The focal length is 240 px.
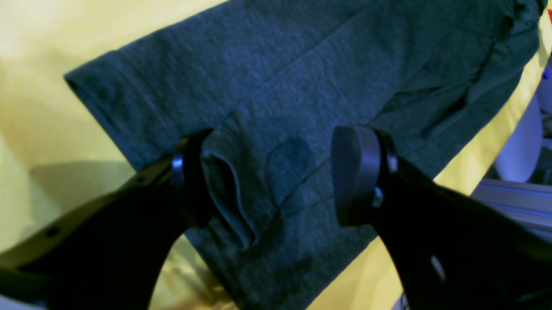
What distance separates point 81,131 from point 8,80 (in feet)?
0.099

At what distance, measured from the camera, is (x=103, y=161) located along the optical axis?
107mm

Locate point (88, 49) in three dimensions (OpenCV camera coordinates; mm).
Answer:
(-81, -46, 104)

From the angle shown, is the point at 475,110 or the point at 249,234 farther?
the point at 475,110

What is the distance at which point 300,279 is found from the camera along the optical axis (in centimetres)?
15.0

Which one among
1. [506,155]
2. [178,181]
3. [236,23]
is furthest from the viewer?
[506,155]

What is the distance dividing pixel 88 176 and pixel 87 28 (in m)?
0.064

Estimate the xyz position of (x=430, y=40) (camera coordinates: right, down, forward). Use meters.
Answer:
(0.124, -0.092, 0.188)

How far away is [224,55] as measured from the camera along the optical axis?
0.412 feet

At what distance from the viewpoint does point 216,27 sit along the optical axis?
0.124 m

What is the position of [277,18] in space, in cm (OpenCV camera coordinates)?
(0.1, -7.8, 13.7)

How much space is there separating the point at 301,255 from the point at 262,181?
0.057 meters

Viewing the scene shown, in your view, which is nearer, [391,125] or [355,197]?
[355,197]

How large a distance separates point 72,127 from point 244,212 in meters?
0.085

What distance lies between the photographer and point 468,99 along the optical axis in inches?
8.45

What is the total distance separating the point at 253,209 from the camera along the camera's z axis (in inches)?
5.15

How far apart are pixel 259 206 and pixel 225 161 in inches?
1.61

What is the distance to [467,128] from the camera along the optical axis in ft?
0.743

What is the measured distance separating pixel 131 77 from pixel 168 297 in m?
0.107

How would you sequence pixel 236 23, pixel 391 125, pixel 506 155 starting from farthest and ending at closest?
pixel 506 155 > pixel 391 125 > pixel 236 23

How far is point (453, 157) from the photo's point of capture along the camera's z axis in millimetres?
218

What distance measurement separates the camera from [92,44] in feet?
0.342

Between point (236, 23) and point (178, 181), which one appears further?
point (236, 23)
